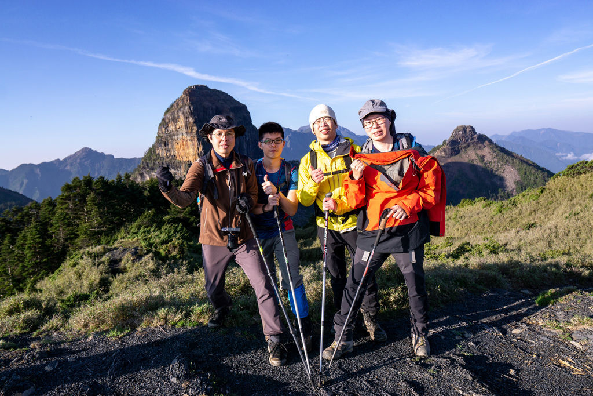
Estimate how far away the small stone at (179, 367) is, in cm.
332.2
